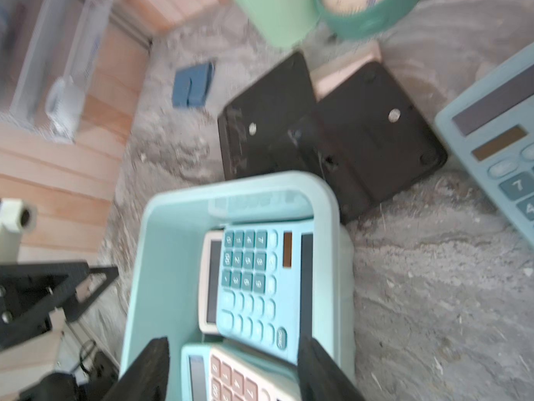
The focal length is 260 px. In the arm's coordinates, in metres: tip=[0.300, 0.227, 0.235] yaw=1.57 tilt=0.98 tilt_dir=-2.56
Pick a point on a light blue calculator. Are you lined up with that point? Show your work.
Light blue calculator: at (531, 127)
Going straight down, the gripper lands at: (321, 328)
Gap right in the image ≈ 0.131 m
Gap up in the image ≈ 0.133 m
Image right, in the arm's axes = (cos(yaw), sin(yaw)) = (cos(1.57), sin(1.57)) = (0.001, 1.000)
Image up, in the arm's axes = (-sin(yaw), cos(yaw)) = (-1.000, 0.001)
Move = gap right × image right + gap up × image up = 0.131 × (0.001, 1.000) + 0.133 × (-1.000, 0.001) = (-0.133, 0.131) m
Target = tip + move = (0.300, 0.227) + (-0.133, 0.131) = (0.167, 0.358) m
Distance to move = √((-0.133)² + 0.131²) = 0.187 m
Lined up (within 0.02 m)? 0.187 ≥ 0.02, so no
